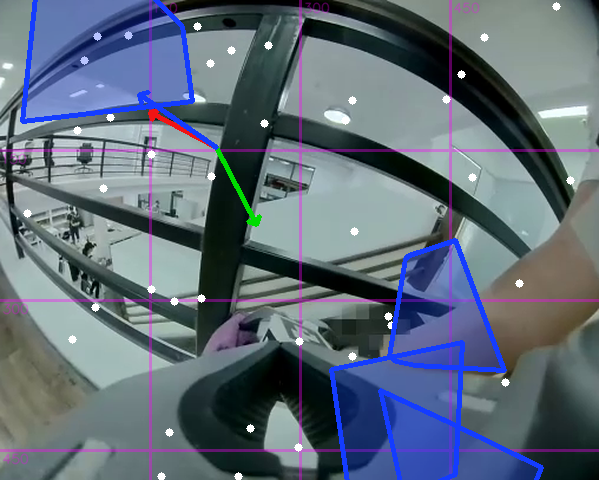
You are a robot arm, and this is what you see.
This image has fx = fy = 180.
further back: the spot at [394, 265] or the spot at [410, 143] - the spot at [410, 143]
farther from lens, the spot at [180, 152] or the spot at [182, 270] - the spot at [180, 152]
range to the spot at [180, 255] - 1.76 m
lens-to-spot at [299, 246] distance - 1.72 m
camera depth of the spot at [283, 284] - 1.80 m
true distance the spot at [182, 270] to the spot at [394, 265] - 2.35 m
